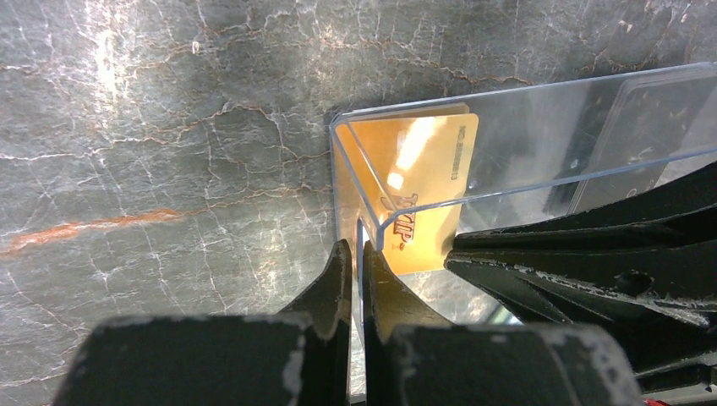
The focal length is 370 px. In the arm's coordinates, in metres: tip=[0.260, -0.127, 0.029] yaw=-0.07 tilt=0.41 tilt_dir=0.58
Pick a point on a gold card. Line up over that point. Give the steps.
Gold card: at (417, 147)
Spot straight below the gripper: (343, 216)
Gap right in the image: about 0.032 m
Gap up in the image: about 0.032 m
Image right, in the arm's axes = (cos(yaw), sin(yaw)) = (cos(-0.07), sin(-0.07)) = (0.998, -0.070)
Image up, in the arm's axes = (-sin(yaw), cos(yaw)) = (0.070, 0.998)
Move = gap right * image right + gap up * image up = 0.032 * (0.998, -0.070) + 0.032 * (0.070, 0.998) = (0.034, 0.030) m
Goal = tip + move = (0.260, -0.127) + (0.034, 0.030) = (0.294, -0.097) m
Length of the move = sqrt(0.034^2 + 0.030^2) = 0.045 m
Lined up before moving (within 0.02 m)? 0.045 >= 0.02, so no
